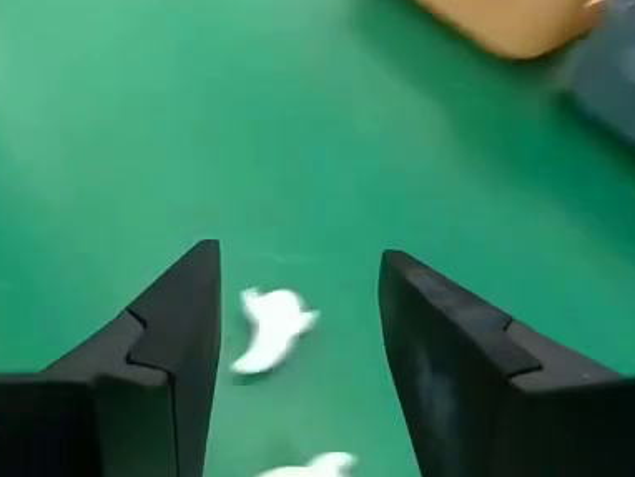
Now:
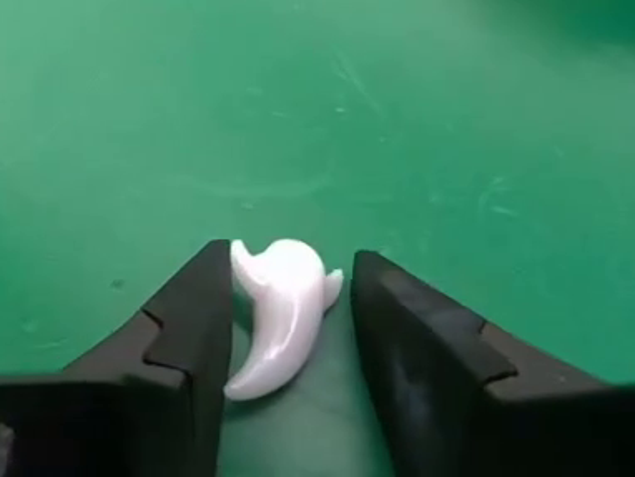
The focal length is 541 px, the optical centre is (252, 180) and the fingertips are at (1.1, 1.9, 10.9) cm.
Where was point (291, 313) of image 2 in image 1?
[278, 332]
